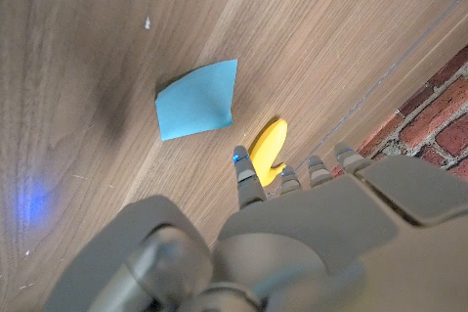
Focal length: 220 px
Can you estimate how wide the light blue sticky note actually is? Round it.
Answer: About 7 centimetres
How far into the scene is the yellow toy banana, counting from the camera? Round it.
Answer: About 31 centimetres
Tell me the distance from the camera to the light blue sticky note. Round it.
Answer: About 21 centimetres
